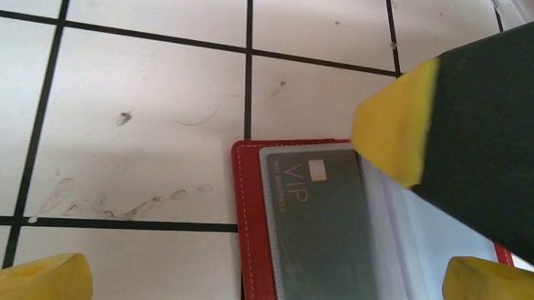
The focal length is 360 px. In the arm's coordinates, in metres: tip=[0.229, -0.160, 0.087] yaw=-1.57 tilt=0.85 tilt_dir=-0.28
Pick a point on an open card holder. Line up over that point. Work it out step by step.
Open card holder: pixel (248, 286)
Going straight down, the gripper lands at: (214, 272)
Error right in the image: about 0.015 m
Error up in the image: about -0.006 m
Image right, in the arm's axes = (cos(yaw), sin(yaw)) = (cos(-1.57), sin(-1.57)) = (0.001, -1.000)
Image up, in the arm's axes = (-sin(yaw), cos(yaw)) = (1.000, 0.001)
Move = error right * image right + error up * image up = 0.015 * (0.001, -1.000) + (-0.006) * (1.000, 0.001) = (-0.006, -0.015) m
New position = tip + move = (0.229, -0.160) + (-0.006, -0.015) = (0.223, -0.175) m
Distance to move = sqrt((-0.006)^2 + (-0.015)^2) = 0.016 m
Lined up before moving (within 0.02 m)? 0.016 < 0.02, so yes
